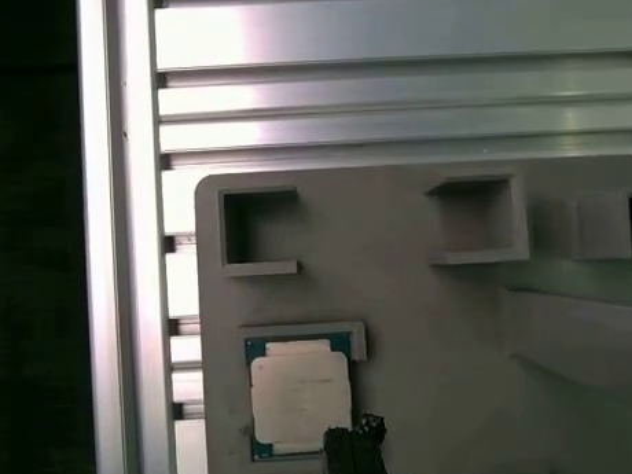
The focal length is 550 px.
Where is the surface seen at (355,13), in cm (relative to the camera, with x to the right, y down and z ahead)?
(1.9, -11.0, 26.6)

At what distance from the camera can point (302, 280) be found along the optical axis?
25.6cm

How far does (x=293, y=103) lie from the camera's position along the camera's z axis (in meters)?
0.266

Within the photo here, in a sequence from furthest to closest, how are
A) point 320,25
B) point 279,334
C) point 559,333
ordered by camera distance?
1. point 320,25
2. point 279,334
3. point 559,333

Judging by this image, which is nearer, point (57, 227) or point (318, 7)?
point (318, 7)

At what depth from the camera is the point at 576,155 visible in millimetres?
260

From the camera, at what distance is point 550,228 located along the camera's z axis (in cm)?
25.8

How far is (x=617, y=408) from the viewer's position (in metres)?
0.256

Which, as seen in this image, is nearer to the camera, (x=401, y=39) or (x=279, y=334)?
(x=279, y=334)

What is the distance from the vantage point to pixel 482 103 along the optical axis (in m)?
0.267

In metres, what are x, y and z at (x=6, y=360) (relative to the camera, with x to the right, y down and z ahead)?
(-0.625, 0.249, 1.090)

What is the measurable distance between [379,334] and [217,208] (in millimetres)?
97

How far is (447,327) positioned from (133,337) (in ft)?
0.490

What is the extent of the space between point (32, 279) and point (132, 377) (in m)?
0.968

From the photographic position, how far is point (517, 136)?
0.876ft

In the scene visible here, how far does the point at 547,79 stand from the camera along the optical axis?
26.8 cm

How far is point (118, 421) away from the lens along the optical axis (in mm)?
258

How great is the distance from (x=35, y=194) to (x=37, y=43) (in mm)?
310

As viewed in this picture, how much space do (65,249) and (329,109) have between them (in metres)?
0.983

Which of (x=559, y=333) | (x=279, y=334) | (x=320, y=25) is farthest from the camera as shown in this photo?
(x=320, y=25)

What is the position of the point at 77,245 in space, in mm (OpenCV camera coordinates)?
(-483, 17, 1101)

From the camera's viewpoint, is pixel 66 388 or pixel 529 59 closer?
pixel 529 59

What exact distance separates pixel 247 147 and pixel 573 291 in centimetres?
17.0
